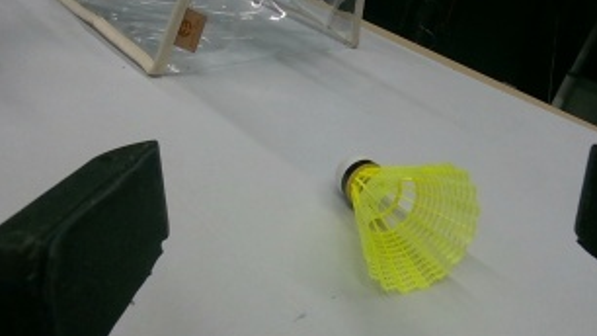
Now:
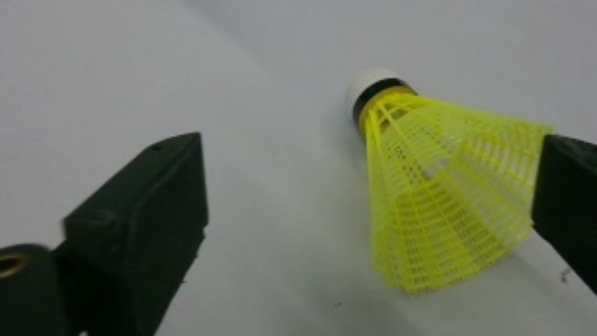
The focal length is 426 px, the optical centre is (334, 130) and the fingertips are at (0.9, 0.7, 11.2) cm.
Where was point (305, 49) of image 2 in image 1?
[302, 150]
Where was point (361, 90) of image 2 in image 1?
[345, 169]
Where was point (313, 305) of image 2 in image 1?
[315, 296]
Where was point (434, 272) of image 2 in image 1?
[399, 283]
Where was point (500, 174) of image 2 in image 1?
[439, 221]
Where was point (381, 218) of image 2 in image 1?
[363, 242]
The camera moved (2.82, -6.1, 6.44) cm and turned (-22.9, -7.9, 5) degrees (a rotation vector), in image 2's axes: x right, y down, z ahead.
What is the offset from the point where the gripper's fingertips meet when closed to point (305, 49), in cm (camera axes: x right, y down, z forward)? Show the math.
Match in image 1: (302, 150)
Lens distortion: small
Corrected for the turn = (302, 150) rotated by (22.9, 7.9, -5) degrees = (356, -27)
Shift in y = -27 - 49 = -76 px
Pixels from centre = -27 - 130 = -157 px
Depth = (focal length * move down - pixels from centre * move ahead) / shift = (426 * (-6.1) - (-157) * 6.44) / (-76) = (-2598.6 - (-1011.08)) / (-76) = -1587.52 / (-76) = 20.9 cm
Right of the camera = (x - centre x) * depth / focal length = (305 - 334) * 20.9 / 426 = -1.4 cm
Down from the camera = (y - centre y) * depth / focal length = (49 - 130) * 20.9 / 426 = -4.0 cm
From the fingertips = (right, down, depth) - fingertips = (-1.4, -4.0, 20.9) - (0.9, 0.7, 11.2) = (-2.3, -4.7, 9.7) cm
Between the fingers? no
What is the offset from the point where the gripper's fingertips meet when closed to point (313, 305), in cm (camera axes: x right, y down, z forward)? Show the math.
Match in image 1: (315, 296)
Lens distortion: small
Corrected for the turn = (315, 296) rotated by (22.9, 7.9, -5) degrees = (380, 117)
Shift in y = 117 - 305 = -188 px
Pixels from centre = 117 - 130 = -13 px
Depth = (focal length * move down - pixels from centre * move ahead) / shift = (426 * (-6.1) - (-13) * 6.44) / (-188) = (-2598.6 - (-83.72)) / (-188) = -2514.88 / (-188) = 13.4 cm
Right of the camera = (x - centre x) * depth / focal length = (313 - 334) * 13.4 / 426 = -0.7 cm
Down from the camera = (y - centre y) * depth / focal length = (305 - 130) * 13.4 / 426 = 5.5 cm
From the fingertips = (right, down, depth) - fingertips = (-0.7, 5.5, 13.4) - (0.9, 0.7, 11.2) = (-1.6, 4.8, 2.2) cm
Between the fingers? no
